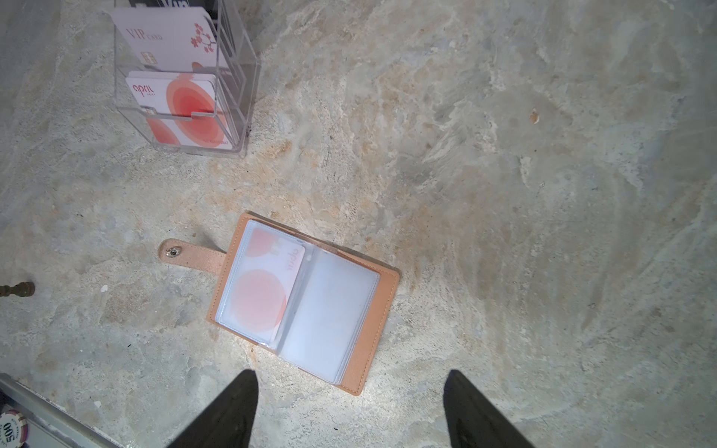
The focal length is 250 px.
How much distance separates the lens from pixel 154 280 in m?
0.262

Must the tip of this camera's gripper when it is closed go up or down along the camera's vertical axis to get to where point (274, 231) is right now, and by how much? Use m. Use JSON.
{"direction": "up", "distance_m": 0.056}

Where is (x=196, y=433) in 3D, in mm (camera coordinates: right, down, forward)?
(-39, 47, 65)

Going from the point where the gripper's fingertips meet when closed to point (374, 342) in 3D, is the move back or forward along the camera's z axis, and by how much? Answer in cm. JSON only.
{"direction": "forward", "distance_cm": 12.3}

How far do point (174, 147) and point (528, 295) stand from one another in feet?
1.176

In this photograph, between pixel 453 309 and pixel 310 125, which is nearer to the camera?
pixel 453 309

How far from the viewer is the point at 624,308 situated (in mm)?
196

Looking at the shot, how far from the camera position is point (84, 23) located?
0.306m

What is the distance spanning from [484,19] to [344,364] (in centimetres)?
31.7

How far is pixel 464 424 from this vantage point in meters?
0.077

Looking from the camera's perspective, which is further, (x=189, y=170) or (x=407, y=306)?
(x=189, y=170)

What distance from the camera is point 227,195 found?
0.256 metres

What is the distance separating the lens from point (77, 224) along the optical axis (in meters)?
0.284

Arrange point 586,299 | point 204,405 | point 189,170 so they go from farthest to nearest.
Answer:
point 189,170
point 204,405
point 586,299

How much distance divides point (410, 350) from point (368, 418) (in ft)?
0.218

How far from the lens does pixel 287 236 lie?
0.237 meters

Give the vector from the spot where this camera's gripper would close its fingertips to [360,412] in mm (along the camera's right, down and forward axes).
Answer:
(11, 92, 125)

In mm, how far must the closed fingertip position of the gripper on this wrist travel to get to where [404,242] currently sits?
147

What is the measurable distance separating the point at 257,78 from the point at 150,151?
0.139m

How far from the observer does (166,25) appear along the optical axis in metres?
0.205

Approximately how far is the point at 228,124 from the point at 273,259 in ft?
0.401

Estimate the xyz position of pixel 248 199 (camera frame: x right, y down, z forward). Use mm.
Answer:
(-99, -36, 253)

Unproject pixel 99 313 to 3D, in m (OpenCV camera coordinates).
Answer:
(-0.266, 0.075, 0.270)

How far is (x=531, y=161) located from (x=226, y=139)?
0.276 metres

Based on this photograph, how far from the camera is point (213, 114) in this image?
21.7 centimetres

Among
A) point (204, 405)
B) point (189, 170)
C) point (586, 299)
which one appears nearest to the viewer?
point (586, 299)
